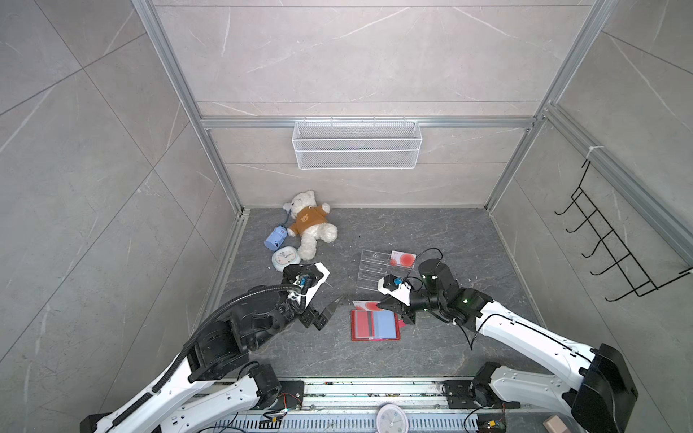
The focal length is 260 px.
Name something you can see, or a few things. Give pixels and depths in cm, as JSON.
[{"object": "pink white credit card", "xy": [397, 258], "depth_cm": 93.7}, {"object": "white wire mesh basket", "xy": [334, 148], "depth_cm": 90.2}, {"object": "white round clock", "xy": [391, 418], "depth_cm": 69.7}, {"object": "white teddy bear orange shirt", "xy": [309, 221], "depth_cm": 107.2}, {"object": "black wire hook rack", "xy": [593, 214], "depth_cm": 73.9}, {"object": "pink block", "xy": [552, 425], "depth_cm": 68.7}]
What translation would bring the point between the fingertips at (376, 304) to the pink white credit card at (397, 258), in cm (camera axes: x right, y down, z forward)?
9.1, -10.8, 19.6
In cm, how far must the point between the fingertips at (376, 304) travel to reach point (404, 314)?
11.2
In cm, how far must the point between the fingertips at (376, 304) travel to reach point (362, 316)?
18.3
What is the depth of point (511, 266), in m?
1.084
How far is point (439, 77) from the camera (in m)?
0.840
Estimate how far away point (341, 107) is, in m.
0.918
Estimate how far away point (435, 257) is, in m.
1.063
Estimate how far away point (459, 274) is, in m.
1.010
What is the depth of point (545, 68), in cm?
84.6
